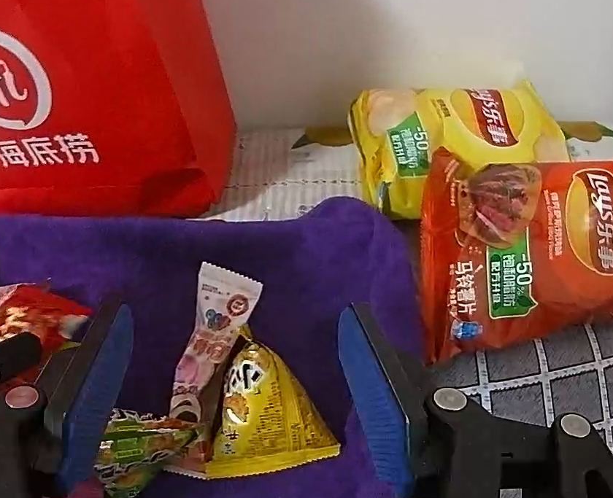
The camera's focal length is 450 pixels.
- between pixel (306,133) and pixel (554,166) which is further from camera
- Pixel (306,133).
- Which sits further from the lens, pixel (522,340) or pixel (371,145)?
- Pixel (371,145).
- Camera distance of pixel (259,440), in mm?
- 208 mm.
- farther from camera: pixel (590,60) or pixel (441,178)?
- Pixel (590,60).
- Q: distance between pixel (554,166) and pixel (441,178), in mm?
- 75 mm.
